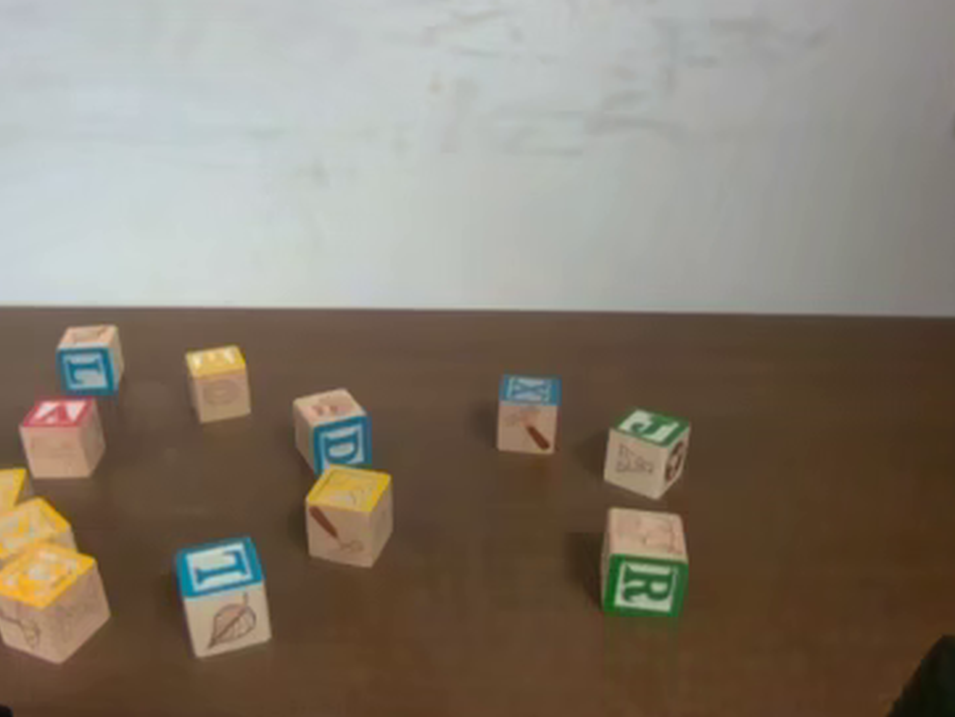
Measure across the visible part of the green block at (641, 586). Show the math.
Real size ~ 3.1 cm
Endpoints: (606, 582), (685, 591)
Size in the image = sqrt((685 - 606)**2 + (591 - 582)**2) = 80 px
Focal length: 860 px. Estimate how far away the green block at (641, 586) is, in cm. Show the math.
Depth = focal length * real size / size in the image = 860 * 3.1 / 80 = 33.3 cm
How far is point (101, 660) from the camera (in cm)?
33.0
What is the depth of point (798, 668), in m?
0.323
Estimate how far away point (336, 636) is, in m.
0.340
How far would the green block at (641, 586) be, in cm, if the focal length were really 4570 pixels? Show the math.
Depth = focal length * real size / size in the image = 4570 * 3.1 / 80 = 177.1 cm
